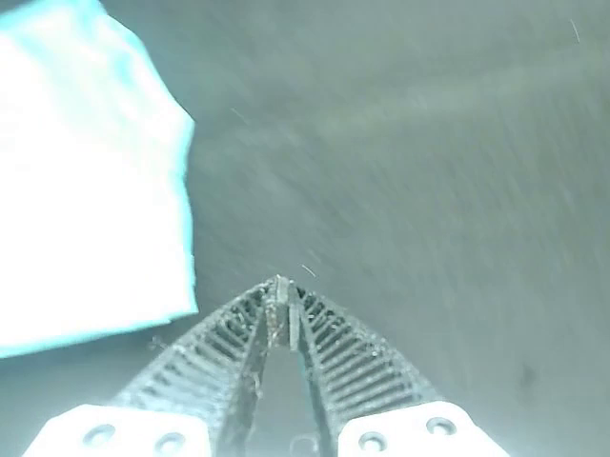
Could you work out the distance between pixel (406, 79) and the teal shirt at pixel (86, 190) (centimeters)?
17.2 centimeters.

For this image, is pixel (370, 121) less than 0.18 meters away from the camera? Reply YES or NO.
NO.

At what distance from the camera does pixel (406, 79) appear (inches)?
8.9 inches.

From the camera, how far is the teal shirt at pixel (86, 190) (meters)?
0.213 meters.

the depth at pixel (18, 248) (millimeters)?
209 millimeters.

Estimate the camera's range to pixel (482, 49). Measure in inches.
8.9 inches.

